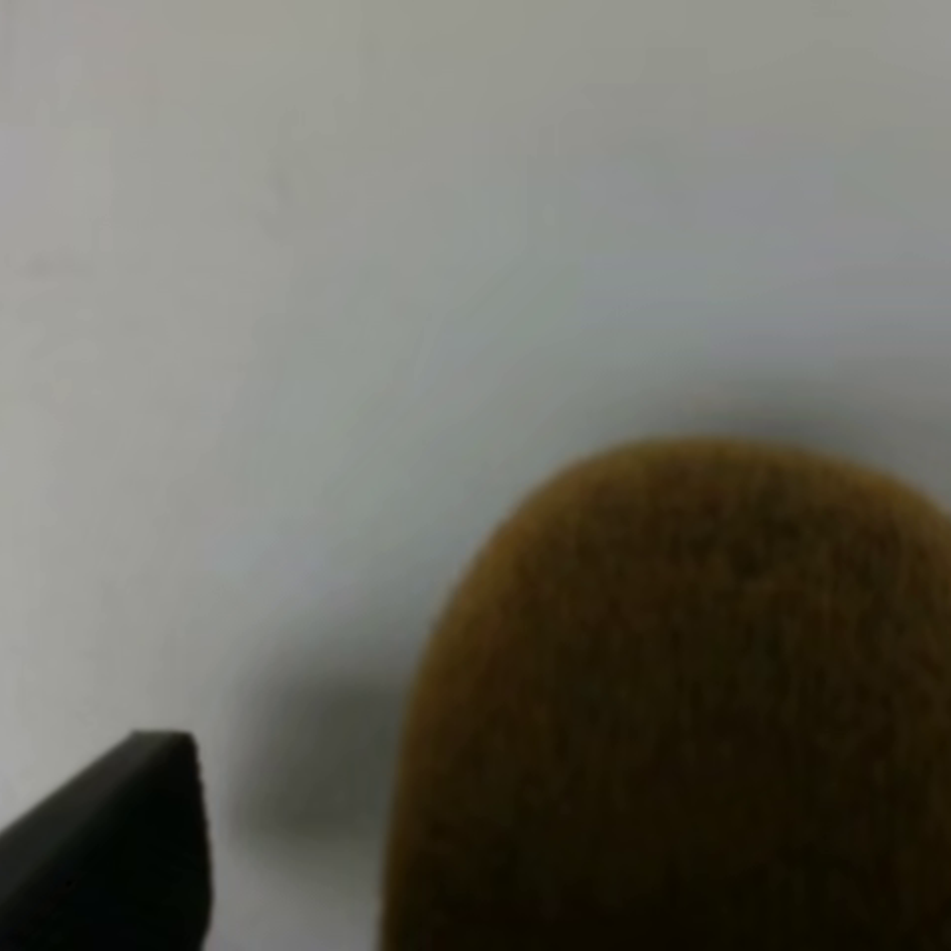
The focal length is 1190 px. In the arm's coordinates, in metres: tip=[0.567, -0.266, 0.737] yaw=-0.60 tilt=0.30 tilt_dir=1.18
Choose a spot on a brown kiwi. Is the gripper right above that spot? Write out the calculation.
Brown kiwi: at (720, 692)
Where the gripper would land: (625, 792)
Error right in the picture ≈ 0.008 m
Error up in the picture ≈ 0.019 m
Picture right, in the arm's axes = (cos(yaw), sin(yaw)) = (cos(-0.60), sin(-0.60)) = (0.825, -0.565)
Picture up, in the arm's axes = (-sin(yaw), cos(yaw)) = (0.565, 0.825)
Move = error right × picture right + error up × picture up = 0.008 × (0.825, -0.565) + 0.019 × (0.565, 0.825) = (0.017, 0.011) m
Goal = tip + move = (0.567, -0.266) + (0.017, 0.011) = (0.584, -0.255) m
Distance to move = √(0.017² + 0.011²) = 0.02025 m
Lined up (within 0.02 m)? 0.02025 ≥ 0.02, so no
